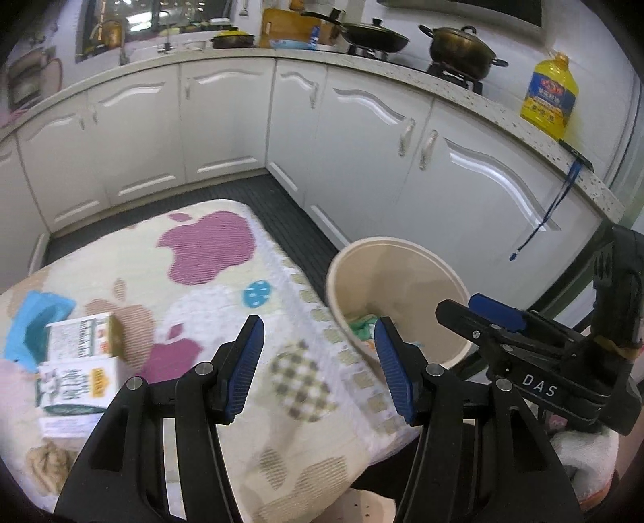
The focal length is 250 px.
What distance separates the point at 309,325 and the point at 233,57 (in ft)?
3.941

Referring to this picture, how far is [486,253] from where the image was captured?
45.2 cm

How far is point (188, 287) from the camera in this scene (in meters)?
0.245

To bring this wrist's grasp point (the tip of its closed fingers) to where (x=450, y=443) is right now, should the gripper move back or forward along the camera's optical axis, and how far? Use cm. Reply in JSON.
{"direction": "back", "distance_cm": 8.4}

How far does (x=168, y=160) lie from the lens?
1002 millimetres

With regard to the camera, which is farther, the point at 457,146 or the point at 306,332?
the point at 457,146

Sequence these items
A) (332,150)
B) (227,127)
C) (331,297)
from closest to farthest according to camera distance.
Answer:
(331,297) → (332,150) → (227,127)

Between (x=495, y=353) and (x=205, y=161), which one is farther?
(x=205, y=161)

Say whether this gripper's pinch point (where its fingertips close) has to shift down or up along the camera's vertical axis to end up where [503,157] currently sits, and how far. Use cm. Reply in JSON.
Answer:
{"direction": "up", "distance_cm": 24.1}

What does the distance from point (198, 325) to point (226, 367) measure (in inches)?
6.46

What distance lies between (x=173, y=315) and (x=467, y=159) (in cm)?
57.3

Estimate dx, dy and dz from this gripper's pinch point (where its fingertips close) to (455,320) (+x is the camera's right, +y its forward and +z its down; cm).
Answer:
(9.9, 2.5, 0.6)

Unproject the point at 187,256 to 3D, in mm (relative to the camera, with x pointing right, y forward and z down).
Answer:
(-157, 272, -10)

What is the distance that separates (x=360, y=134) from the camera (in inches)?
26.25

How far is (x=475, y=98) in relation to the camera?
323 mm

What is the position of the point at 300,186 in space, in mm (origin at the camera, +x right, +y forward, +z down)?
(-77, 1081, -348)

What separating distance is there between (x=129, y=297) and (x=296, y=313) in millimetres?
192

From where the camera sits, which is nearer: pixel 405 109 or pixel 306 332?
pixel 306 332

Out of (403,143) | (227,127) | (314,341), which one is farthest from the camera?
(227,127)

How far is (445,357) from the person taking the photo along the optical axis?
14.60 inches

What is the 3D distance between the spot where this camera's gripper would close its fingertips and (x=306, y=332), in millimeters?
106

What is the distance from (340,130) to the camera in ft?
2.417

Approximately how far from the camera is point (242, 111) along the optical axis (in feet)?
3.368

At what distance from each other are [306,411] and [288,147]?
1.110 metres

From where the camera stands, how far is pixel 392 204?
66.0 cm

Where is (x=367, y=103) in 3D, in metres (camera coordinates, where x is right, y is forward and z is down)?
(0.143, 0.595, -0.460)

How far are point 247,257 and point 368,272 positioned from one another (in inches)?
8.79
